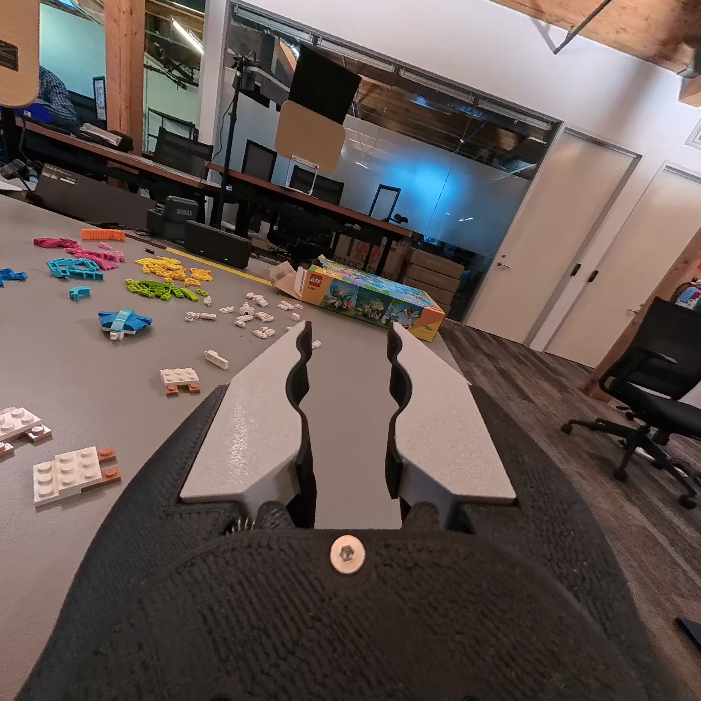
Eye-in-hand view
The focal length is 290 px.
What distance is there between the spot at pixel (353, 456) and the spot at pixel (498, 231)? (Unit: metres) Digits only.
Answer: 4.232
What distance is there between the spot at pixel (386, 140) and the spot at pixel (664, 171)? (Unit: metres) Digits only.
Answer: 3.108
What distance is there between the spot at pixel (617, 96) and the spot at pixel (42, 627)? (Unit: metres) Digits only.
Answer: 4.923
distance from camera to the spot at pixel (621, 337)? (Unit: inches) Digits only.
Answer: 110.7
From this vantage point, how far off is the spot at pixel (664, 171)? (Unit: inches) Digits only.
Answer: 128.3
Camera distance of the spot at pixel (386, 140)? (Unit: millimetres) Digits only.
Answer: 3488
